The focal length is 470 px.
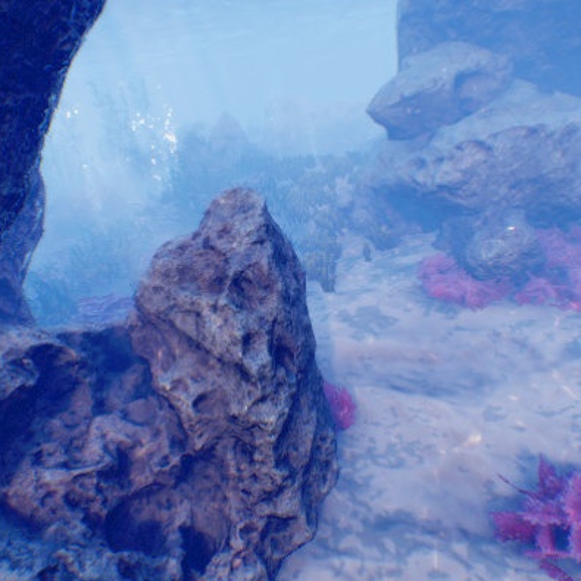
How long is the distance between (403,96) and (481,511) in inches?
409

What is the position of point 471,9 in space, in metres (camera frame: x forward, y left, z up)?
(12.46, -4.94, 7.71)

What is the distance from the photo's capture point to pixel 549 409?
7746 millimetres

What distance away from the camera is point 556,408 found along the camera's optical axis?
7755 mm

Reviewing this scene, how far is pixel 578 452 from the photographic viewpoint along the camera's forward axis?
6923 mm

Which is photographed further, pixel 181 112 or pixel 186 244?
pixel 181 112

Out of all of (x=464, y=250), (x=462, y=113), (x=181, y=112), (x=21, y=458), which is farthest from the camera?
(x=181, y=112)

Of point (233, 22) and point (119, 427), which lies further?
point (233, 22)

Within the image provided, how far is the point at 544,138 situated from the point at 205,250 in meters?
9.47

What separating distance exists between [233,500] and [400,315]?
241 inches

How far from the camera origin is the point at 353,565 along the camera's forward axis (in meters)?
5.57

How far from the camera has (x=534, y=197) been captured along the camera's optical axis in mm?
11767

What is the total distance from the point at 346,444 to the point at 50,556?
4202 mm

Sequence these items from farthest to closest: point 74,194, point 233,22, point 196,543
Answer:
point 233,22 > point 74,194 > point 196,543

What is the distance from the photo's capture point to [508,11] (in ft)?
39.9

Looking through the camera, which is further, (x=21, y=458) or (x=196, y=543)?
(x=196, y=543)

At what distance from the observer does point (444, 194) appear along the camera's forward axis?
11.7 metres

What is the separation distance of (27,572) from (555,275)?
35.6 feet

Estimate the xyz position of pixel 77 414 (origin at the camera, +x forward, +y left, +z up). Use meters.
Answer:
(5.47, 2.45, -1.40)

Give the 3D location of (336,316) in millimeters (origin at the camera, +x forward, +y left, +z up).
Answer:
(10470, -998, -548)

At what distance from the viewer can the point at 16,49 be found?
3.90m

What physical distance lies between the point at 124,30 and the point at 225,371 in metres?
42.4

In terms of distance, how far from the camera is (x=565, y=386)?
8.19 meters
